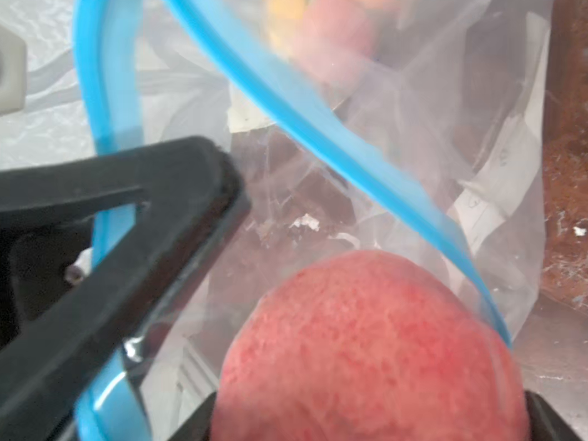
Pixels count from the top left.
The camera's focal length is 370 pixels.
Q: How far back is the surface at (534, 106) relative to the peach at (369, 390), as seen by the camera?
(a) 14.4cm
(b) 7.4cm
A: (a) 14.4cm
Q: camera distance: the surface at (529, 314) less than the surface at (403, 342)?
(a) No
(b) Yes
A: (a) No
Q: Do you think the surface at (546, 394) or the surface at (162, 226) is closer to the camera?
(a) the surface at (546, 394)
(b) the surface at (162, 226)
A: (b) the surface at (162, 226)
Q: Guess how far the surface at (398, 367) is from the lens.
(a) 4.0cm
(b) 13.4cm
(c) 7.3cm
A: (c) 7.3cm
